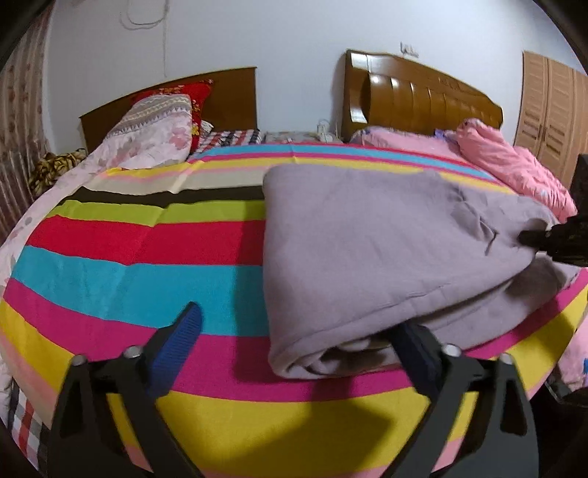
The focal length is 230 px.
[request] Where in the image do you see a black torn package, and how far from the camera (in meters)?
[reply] not in frame
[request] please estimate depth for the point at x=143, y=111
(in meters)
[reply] 0.907 meters
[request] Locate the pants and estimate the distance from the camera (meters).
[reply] x=367, y=239, 0.137 meters
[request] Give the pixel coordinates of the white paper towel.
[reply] no white paper towel in view
